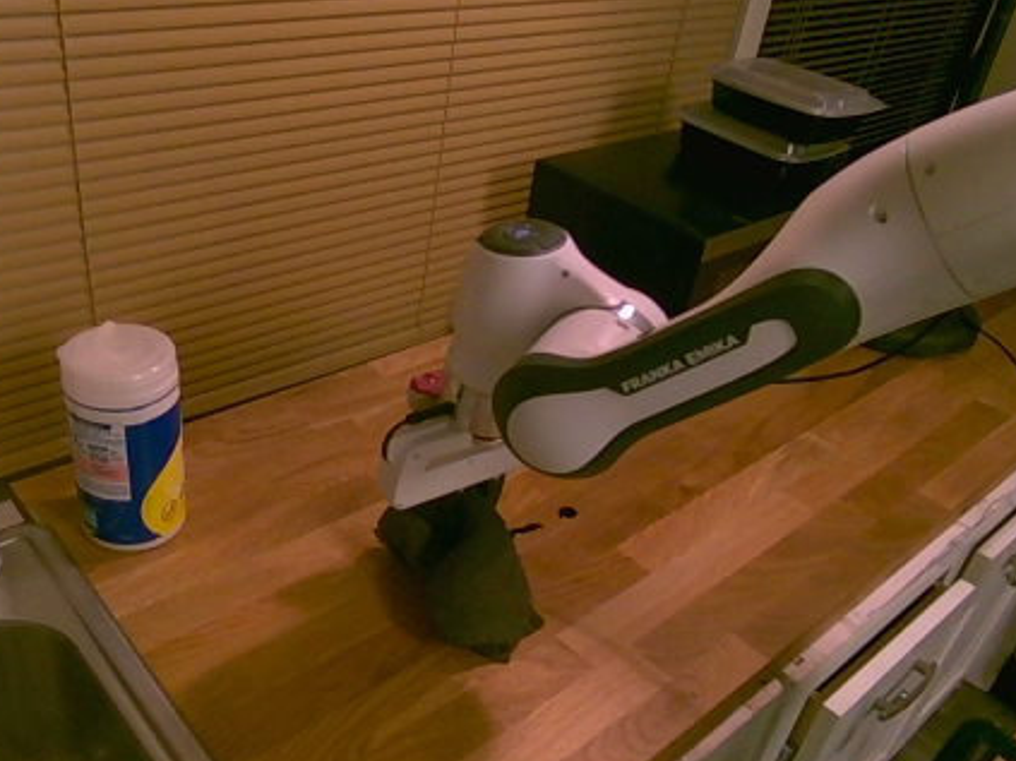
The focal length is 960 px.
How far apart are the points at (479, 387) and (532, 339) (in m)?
0.064
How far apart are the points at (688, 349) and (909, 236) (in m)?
0.137
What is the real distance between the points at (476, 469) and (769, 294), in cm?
35.4
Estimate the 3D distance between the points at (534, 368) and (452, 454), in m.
0.193
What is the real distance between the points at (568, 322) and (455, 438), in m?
0.159
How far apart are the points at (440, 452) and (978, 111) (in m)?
0.458
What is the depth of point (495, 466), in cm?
88.3
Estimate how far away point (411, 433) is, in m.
0.817
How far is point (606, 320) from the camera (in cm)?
71.3
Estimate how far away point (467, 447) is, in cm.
84.8
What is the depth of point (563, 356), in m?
0.673
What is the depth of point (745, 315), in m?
0.583
